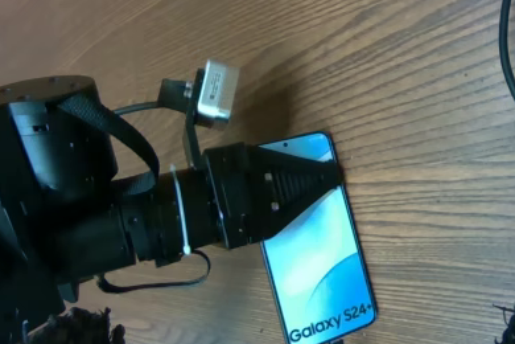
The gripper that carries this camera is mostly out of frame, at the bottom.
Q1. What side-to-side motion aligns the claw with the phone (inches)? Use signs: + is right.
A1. 0.2

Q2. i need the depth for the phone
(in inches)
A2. 13.2

